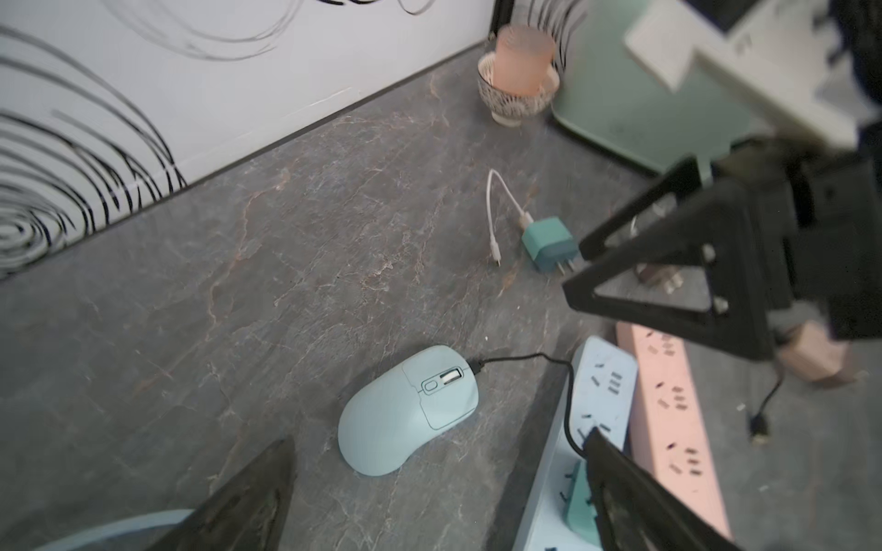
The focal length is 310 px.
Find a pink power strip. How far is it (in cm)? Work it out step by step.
Pixel: (666, 427)
Opposite edges: (630, 441), (702, 423)
Size in the image = sqrt((702 - 630)^2 + (441 - 423)^2) = 74 px
Actual size: about 5.3 cm
Depth = focal length * actual size / size in the image = 310 * 5.3 / 74 = 22.2 cm
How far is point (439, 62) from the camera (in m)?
0.54
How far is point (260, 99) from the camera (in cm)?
38.7
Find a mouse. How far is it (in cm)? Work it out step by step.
Pixel: (421, 398)
Opposite edges: (343, 455), (467, 364)
Size in the image = sqrt((467 - 343)^2 + (455 - 364)^2) = 154 px
Actual size: about 10.7 cm
Depth = focal length * actual size / size in the image = 310 * 10.7 / 154 = 21.5 cm
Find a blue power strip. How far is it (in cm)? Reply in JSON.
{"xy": [604, 366], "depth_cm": 24.9}
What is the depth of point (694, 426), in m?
0.23
